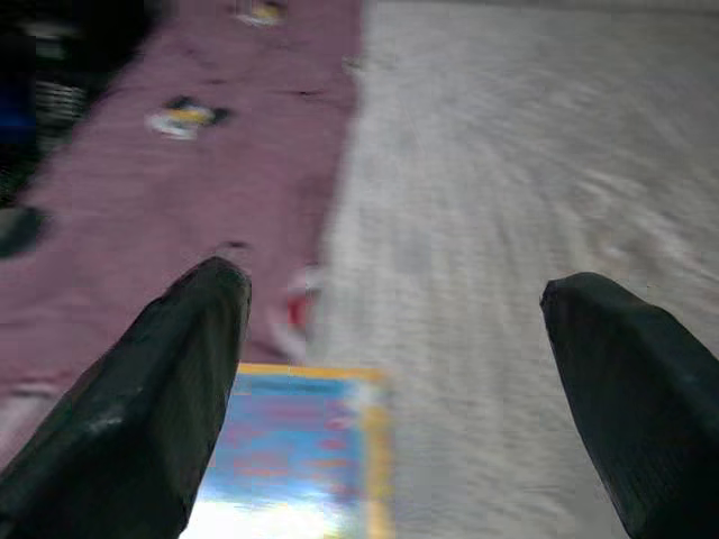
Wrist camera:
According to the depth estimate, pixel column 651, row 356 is 2.7 inches from the camera.
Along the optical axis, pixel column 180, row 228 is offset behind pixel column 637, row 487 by 19.4 inches.
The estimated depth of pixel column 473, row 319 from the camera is 20.1 inches.
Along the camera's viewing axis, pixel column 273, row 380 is 16.8 inches out.
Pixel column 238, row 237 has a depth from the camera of 21.7 inches.
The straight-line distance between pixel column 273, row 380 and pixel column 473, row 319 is 9.0 inches.
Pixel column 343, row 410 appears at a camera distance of 16.3 inches.
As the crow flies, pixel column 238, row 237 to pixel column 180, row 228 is 3.1 inches.
